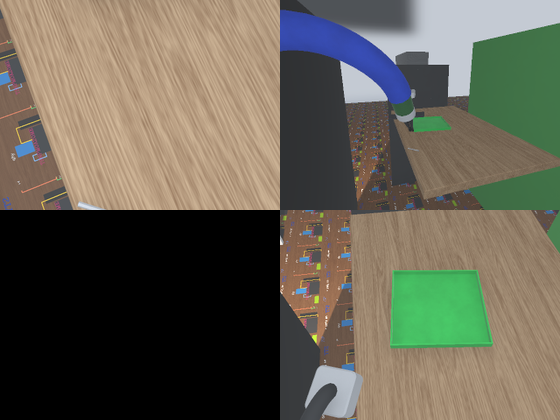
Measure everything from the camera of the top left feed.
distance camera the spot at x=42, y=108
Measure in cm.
21.6 cm.
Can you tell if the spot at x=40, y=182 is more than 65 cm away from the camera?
Yes.
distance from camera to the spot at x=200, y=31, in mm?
255 mm.
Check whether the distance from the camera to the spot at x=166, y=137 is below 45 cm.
Yes.
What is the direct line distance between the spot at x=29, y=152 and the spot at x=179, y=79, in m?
0.880 m.
